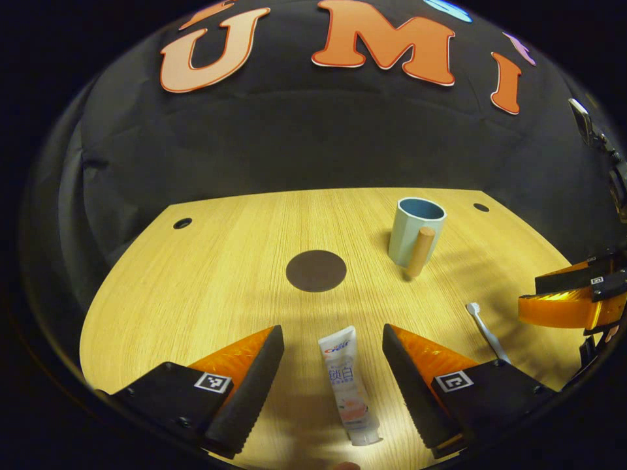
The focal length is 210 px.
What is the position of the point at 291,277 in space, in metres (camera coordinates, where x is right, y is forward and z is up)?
(-0.028, 0.250, -0.059)

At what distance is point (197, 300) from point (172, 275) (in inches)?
3.07

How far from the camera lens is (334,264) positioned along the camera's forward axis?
0.265 metres

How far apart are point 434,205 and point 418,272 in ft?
0.354

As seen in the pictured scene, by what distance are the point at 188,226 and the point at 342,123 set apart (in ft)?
1.295

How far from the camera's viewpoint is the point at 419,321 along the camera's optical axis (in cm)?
18.2

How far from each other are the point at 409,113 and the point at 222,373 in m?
0.530

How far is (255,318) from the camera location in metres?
0.200

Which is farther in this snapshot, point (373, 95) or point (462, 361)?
point (373, 95)

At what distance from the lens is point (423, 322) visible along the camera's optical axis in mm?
181

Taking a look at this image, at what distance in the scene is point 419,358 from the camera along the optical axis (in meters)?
0.081

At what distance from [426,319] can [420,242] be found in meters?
0.097

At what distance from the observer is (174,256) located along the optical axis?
0.288 m

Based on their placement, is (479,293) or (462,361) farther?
(479,293)

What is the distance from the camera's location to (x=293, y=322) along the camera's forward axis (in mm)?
196

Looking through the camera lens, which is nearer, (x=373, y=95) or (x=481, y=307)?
(x=481, y=307)

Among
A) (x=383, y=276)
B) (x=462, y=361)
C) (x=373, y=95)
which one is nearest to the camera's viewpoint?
(x=462, y=361)

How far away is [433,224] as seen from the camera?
20.7 cm

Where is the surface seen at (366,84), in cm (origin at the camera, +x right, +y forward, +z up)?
(9.5, 30.1, 34.7)

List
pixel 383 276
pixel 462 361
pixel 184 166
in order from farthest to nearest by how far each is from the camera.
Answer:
1. pixel 184 166
2. pixel 383 276
3. pixel 462 361

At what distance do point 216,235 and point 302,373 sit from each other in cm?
27.9

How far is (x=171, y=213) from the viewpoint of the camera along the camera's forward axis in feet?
1.391

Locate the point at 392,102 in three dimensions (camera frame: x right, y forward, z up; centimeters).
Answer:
(15.8, 32.7, 32.0)
